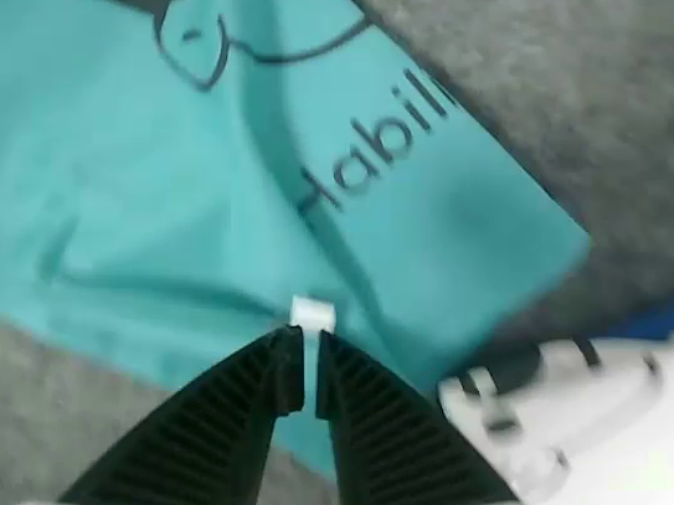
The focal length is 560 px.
point [641, 454] distance to camera:
7 inches.
point [9, 333]–point [274, 128] distance:
5 inches.
depth of point [274, 128]:
7 inches.
